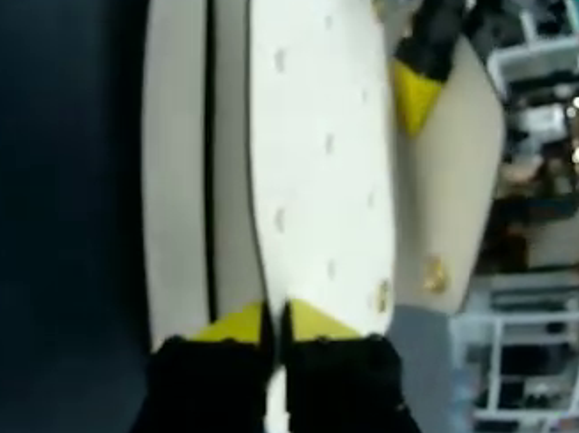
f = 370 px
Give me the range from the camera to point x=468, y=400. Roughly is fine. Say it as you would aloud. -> One hundred five inches.
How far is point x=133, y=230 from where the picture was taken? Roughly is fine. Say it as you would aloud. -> Five inches.
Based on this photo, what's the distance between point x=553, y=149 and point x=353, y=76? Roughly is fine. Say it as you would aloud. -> One hundred seventy inches.
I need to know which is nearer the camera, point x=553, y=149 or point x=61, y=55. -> Point x=61, y=55.
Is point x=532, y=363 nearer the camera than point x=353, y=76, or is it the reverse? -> Point x=353, y=76.
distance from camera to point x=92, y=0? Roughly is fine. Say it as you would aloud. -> Four inches.
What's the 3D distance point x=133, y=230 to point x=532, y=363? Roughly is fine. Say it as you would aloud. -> One hundred fifty-three inches.
